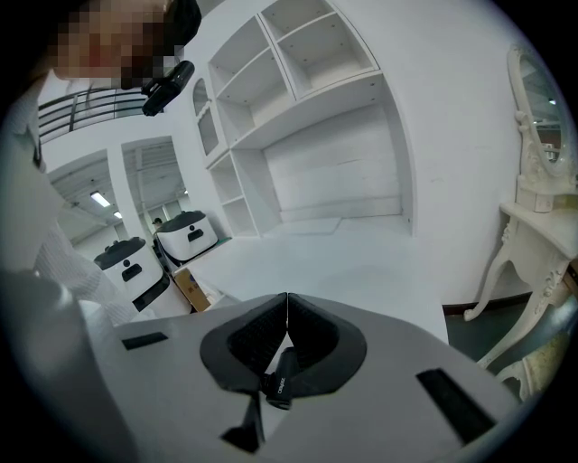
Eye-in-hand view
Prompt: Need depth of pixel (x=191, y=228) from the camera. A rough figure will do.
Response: Pixel (x=191, y=228) is at a depth of 114 cm.

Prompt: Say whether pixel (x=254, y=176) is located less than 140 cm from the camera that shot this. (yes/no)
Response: Yes

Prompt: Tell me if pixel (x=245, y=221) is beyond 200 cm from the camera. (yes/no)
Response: No

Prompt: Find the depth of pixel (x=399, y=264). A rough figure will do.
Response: From where the picture was taken, pixel (x=399, y=264) is about 28 cm away.

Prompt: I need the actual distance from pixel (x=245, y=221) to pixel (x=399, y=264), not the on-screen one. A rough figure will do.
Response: The vector from pixel (x=245, y=221) to pixel (x=399, y=264) has a length of 93 cm.

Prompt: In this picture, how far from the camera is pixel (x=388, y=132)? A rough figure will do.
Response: Pixel (x=388, y=132) is at a depth of 43 cm.

